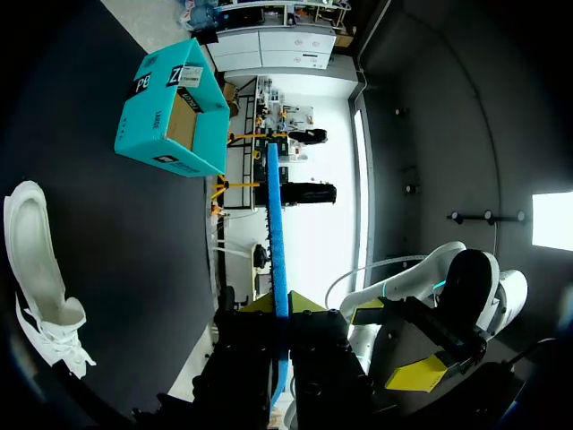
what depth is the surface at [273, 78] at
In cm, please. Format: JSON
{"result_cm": 262.7}

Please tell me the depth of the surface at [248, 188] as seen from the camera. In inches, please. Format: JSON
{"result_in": 122.8}

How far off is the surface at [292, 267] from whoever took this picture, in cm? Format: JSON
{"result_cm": 321.9}

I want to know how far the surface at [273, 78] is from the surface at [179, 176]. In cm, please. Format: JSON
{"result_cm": 308.9}

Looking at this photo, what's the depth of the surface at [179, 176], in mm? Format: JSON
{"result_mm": 588}

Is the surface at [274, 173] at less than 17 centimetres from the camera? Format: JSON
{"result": true}

